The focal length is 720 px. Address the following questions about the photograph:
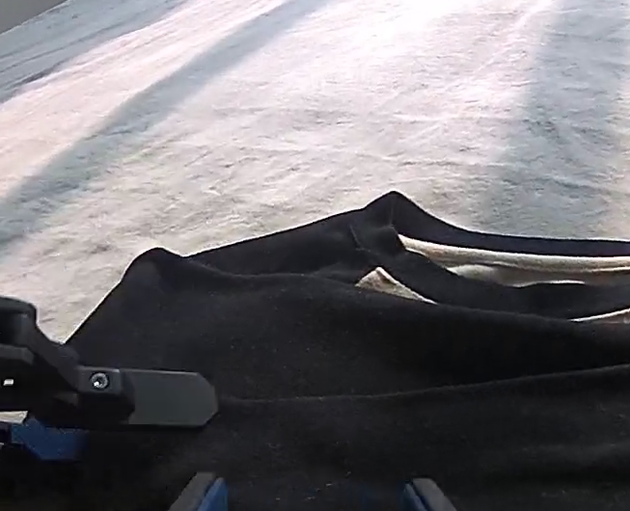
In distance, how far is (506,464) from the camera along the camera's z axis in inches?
7.90

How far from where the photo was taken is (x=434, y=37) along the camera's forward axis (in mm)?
602

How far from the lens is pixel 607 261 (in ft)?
0.942

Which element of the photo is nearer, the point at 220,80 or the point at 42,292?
the point at 42,292

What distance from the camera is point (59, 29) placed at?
111.0 cm

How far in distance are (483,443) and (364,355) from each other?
66mm

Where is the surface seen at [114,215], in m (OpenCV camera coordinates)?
(-0.127, -0.027, 0.443)

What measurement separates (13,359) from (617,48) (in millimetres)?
498

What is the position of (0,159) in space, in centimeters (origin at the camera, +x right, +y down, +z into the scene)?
(-28.3, -9.1, 60.1)

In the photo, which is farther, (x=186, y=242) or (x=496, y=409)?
(x=186, y=242)

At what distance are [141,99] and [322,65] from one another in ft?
0.547

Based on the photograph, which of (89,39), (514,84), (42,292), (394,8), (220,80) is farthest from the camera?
(89,39)

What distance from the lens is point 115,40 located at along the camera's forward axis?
2.993 feet

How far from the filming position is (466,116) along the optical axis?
1.469 feet

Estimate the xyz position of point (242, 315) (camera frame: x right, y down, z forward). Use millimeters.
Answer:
(-30, 25, 298)

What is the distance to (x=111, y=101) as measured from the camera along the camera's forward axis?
649mm

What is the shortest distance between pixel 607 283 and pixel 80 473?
0.213 metres

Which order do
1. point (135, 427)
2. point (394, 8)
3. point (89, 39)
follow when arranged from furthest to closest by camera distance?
point (89, 39) > point (394, 8) > point (135, 427)

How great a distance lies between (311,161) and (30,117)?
15.61 inches

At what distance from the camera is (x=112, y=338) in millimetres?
301

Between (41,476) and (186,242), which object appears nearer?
(41,476)

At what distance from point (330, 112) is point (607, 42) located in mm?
232

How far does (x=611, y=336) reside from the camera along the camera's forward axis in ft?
0.763
